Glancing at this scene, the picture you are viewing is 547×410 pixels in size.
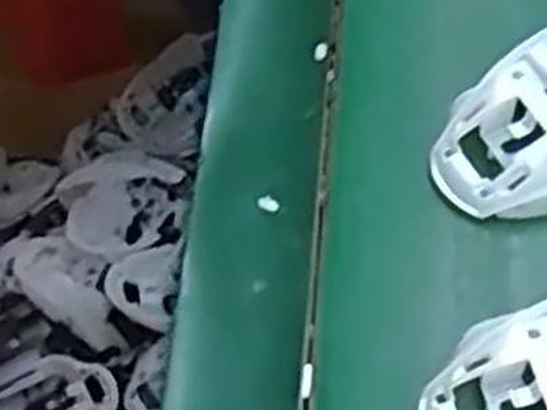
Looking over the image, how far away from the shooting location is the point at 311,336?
382mm

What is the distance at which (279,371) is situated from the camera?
37.1 centimetres

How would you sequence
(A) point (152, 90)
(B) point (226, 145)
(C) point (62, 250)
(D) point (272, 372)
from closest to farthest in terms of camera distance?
1. (D) point (272, 372)
2. (B) point (226, 145)
3. (C) point (62, 250)
4. (A) point (152, 90)

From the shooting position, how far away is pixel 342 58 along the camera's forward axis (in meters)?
0.448

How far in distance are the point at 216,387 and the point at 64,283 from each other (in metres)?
0.439

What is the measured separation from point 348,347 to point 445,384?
0.149 feet

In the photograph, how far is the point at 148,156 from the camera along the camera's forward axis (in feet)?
2.700

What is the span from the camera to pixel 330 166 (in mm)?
420

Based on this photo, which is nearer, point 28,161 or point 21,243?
point 21,243

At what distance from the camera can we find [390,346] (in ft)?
1.241

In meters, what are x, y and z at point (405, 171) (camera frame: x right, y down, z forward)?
(0.055, -0.014, 0.417)

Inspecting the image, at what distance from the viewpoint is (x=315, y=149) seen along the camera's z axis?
1.375 ft

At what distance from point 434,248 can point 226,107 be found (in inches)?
4.08

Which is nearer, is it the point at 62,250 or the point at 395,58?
the point at 395,58

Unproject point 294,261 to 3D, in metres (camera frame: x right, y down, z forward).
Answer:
(0.008, 0.022, 0.394)

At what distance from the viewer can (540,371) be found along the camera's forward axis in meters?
0.333

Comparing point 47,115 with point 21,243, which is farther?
point 47,115

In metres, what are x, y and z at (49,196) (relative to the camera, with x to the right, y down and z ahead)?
(-0.190, -0.007, 0.878)

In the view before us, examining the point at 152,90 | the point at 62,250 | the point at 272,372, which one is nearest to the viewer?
the point at 272,372

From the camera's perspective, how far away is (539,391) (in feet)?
1.090

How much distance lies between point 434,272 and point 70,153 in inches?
23.92

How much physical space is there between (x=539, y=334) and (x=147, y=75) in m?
0.584

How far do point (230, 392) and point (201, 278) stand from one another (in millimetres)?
49
